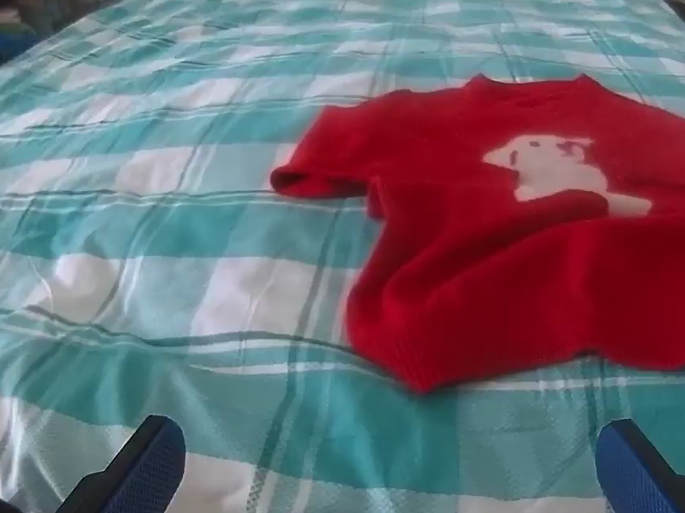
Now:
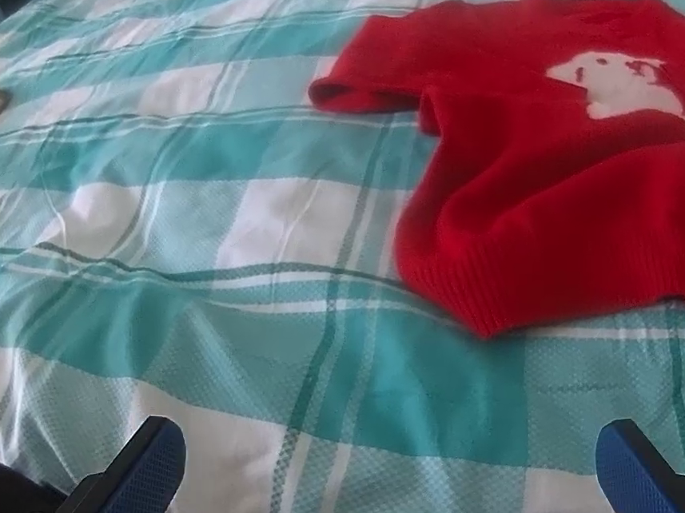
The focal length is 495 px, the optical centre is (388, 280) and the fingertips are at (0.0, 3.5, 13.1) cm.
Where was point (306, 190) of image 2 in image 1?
[268, 268]
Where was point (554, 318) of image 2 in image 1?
[482, 374]
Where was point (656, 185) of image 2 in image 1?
[575, 257]
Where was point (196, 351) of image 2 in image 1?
[177, 405]
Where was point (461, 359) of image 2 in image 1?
[402, 409]
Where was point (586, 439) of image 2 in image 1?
[510, 472]
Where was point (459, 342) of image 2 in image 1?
[400, 395]
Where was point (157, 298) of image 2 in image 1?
[140, 359]
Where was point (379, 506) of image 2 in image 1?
out of view
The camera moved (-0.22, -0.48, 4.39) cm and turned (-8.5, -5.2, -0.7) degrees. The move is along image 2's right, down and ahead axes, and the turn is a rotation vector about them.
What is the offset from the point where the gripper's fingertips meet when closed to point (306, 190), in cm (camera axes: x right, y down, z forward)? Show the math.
Same point in image 1: (268, 268)
Lens distortion: small
With the camera's turn undone = (268, 268) rotated by (8.5, 5.2, 0.7) degrees = (314, 193)
Parallax in x = 314 - 306 = 8 px, too small to triangulate
Depth ~ 29.9 cm
Right of the camera ~ -5.0 cm
Down from the camera ~ -5.6 cm
Offset = (right, down, depth) - fingertips = (-5.0, -5.6, 29.9) - (0.0, 3.5, 13.1) = (-5.0, -9.1, 16.8) cm
Would closing now pinch that exact spot? no
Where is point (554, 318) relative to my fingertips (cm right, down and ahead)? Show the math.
Same point in image 1: (482, 374)
Lens distortion: too large to triangulate
Depth ~ 22.0 cm
Right of the camera ~ 7.7 cm
Down from the camera ~ 1.8 cm
Offset = (right, down, depth) - fingertips = (7.7, 1.8, 22.0) - (0.0, 3.5, 13.1) = (7.7, -1.7, 8.9) cm
Would closing now pinch that exact spot? no
